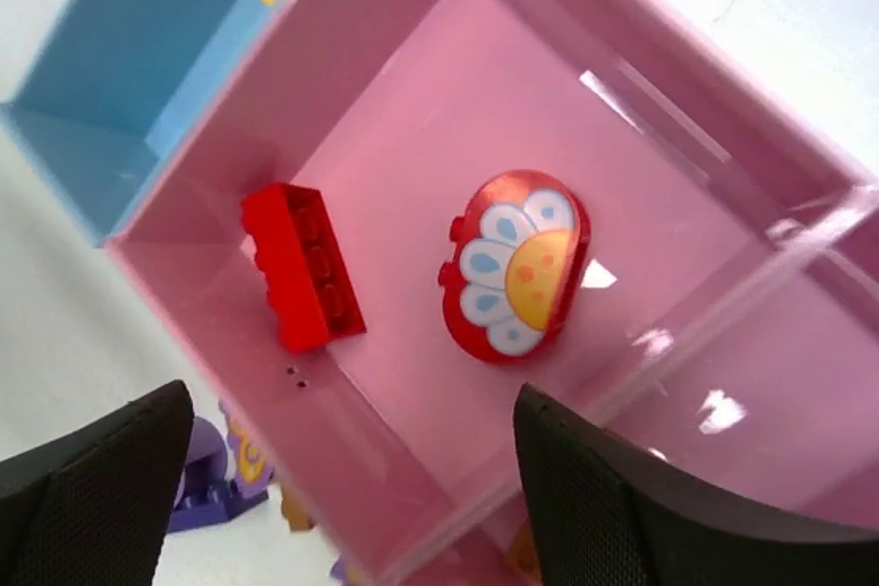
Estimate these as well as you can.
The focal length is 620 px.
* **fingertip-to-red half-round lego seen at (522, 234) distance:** 8.6 centimetres
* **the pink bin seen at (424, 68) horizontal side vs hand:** right
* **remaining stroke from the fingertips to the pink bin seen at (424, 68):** 14.8 centimetres
